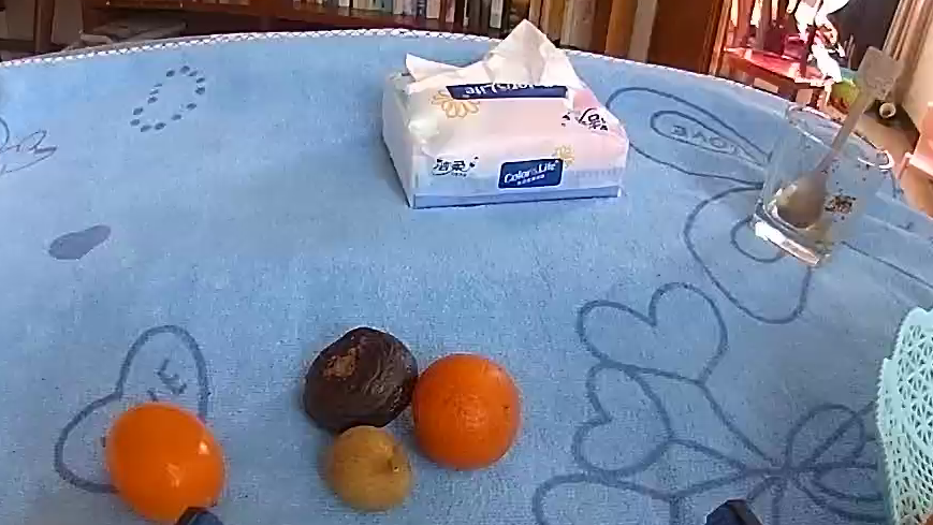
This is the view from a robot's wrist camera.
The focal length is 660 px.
What width must the gripper clear to close on the orange at (x=462, y=398)? Answer in inches. Just the number. 1.4
What's the range from the camera to the dark brown round fruit at (x=361, y=379)? Answer in inches. Just the number. 8.9
I'd like to know the width of the dark brown round fruit at (x=361, y=379). Answer in inches. Just the number. 1.6
